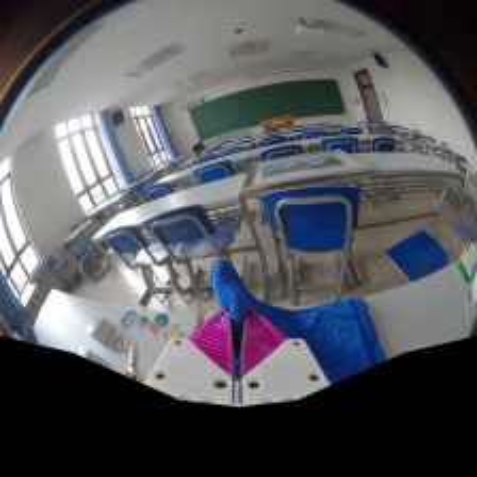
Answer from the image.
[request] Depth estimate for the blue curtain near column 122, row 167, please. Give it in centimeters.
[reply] ~394.0 cm
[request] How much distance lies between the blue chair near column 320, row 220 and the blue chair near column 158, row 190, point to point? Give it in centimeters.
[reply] ~161.7 cm
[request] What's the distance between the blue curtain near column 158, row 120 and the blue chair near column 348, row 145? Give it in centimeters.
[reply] ~649.2 cm
